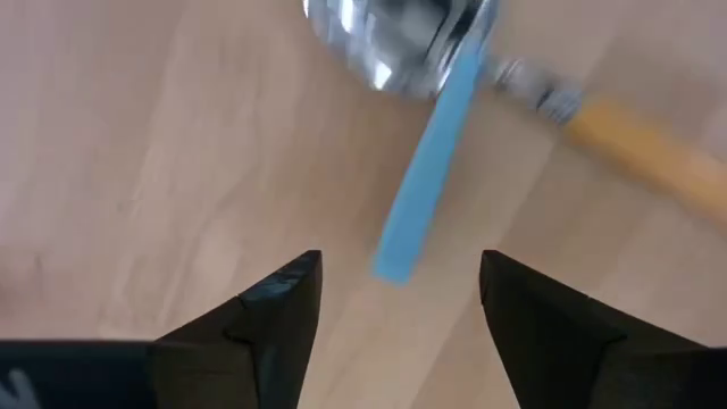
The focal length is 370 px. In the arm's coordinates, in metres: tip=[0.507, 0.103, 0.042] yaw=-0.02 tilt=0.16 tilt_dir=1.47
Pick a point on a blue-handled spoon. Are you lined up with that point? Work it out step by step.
Blue-handled spoon: pixel (426, 170)
Spot straight below the gripper: (393, 245)
Error right in the picture ~ 0.010 m
Error up in the picture ~ 0.027 m
Picture right, in the arm's axes = (cos(yaw), sin(yaw)) = (cos(-0.02), sin(-0.02)) = (1.000, -0.020)
Picture up, in the arm's axes = (-sin(yaw), cos(yaw)) = (0.020, 1.000)
Move = error right * picture right + error up * picture up = 0.010 * (1.000, -0.020) + 0.027 * (0.020, 1.000) = (0.011, 0.027) m
New position = tip + move = (0.507, 0.103) + (0.011, 0.027) = (0.518, 0.130) m
Length of the move = sqrt(0.011**2 + 0.027**2) = 0.029 m
Lined up (within 0.02 m)? 0.029 >= 0.02, so no
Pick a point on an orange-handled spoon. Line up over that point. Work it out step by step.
Orange-handled spoon: pixel (659, 160)
Spot straight below the gripper: (393, 245)
Error right in the picture ~ 0.096 m
Error up in the picture ~ 0.031 m
Picture right, in the arm's axes = (cos(yaw), sin(yaw)) = (cos(-0.02), sin(-0.02)) = (1.000, -0.020)
Picture up, in the arm's axes = (-sin(yaw), cos(yaw)) = (0.020, 1.000)
Move = error right * picture right + error up * picture up = 0.096 * (1.000, -0.020) + 0.031 * (0.020, 1.000) = (0.097, 0.029) m
New position = tip + move = (0.507, 0.103) + (0.097, 0.029) = (0.604, 0.132) m
Length of the move = sqrt(0.097**2 + 0.029**2) = 0.101 m
Lined up before the move (within 0.02 m)? 0.101 >= 0.02, so no
